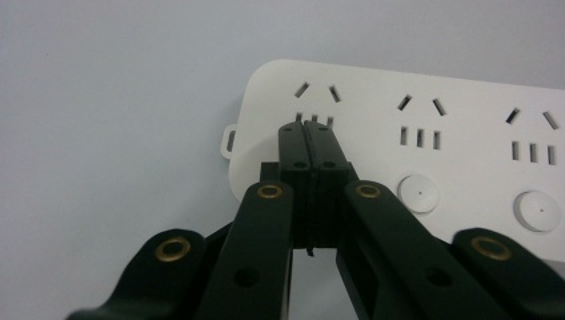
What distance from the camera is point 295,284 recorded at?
131 mm

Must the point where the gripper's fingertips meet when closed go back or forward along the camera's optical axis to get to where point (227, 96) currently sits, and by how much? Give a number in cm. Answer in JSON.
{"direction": "forward", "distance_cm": 5.0}

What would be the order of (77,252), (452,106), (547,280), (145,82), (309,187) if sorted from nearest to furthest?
(547,280)
(309,187)
(452,106)
(77,252)
(145,82)

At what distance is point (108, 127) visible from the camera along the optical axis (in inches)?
6.20

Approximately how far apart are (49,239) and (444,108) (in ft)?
0.64

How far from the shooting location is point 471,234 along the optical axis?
0.06 m

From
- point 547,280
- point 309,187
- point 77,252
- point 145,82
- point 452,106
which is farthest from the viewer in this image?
point 145,82

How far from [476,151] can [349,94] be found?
5.4cm

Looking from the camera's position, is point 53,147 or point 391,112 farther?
point 53,147

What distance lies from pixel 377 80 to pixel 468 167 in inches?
1.93

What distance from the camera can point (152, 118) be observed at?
0.16 meters

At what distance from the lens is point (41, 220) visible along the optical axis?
0.479 feet

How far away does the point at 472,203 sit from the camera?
0.352ft

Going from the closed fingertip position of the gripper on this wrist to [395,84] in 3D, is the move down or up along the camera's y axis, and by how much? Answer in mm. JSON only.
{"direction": "up", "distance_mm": 27}

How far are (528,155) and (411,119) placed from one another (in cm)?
4.5

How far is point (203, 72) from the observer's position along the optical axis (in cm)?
16.3

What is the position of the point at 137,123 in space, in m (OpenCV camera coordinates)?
(-0.079, -0.020, 0.157)

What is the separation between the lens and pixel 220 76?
16.1 cm

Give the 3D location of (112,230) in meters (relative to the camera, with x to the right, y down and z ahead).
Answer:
(-0.084, 0.035, 0.142)

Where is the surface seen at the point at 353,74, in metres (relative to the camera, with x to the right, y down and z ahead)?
(0.030, -0.037, 0.123)

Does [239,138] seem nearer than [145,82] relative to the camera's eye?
Yes

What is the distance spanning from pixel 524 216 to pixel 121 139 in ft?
0.60

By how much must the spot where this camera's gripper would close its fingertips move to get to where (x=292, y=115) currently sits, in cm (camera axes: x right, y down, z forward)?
(-0.1, -1.4, 1.2)

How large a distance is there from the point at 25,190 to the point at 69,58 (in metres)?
0.08

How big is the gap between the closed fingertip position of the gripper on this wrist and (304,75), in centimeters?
3.6

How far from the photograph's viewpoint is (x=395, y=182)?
0.11m

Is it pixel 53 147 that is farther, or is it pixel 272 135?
pixel 53 147
